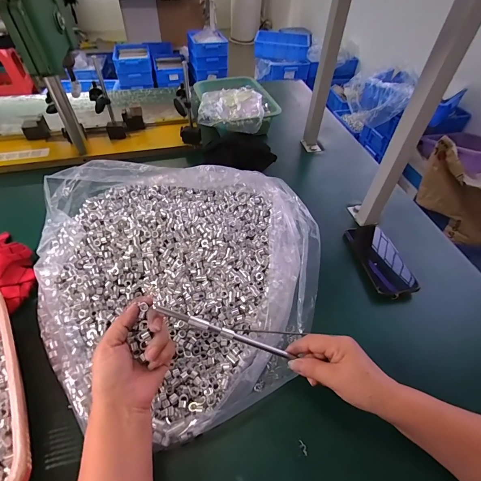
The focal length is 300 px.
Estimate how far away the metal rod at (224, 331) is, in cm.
37.0
